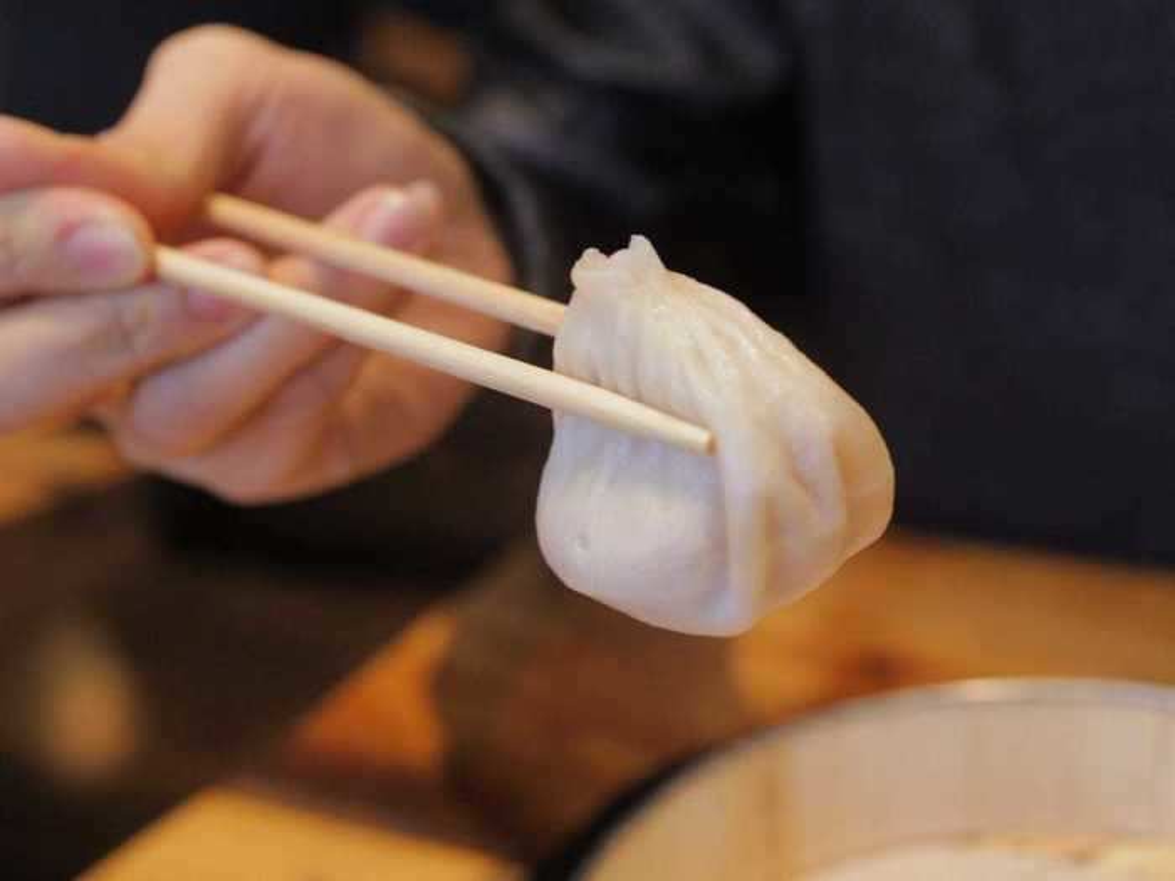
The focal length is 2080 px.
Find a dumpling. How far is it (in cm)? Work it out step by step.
Location: (685, 499)
Endpoints: (588, 254), (783, 599)
Span in the image = √((783 - 588)² + (599 - 254)²) = 396 px
Real span ≈ 5.6 cm
Distance from the camera = focal length × real span / span in the image = 2080 × 5.6 / 396 = 29.4 cm
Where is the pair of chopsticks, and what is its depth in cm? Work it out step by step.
Location: (413, 336)
Endpoints: (156, 250), (710, 437)
Span in the image = √((710 - 156)² + (437 - 250)²) = 585 px
Real span ≈ 9.0 cm
Distance from the camera = focal length × real span / span in the image = 2080 × 9.0 / 585 = 32.0 cm
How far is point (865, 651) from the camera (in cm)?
42.7
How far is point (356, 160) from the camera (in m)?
0.44
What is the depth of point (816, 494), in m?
0.29
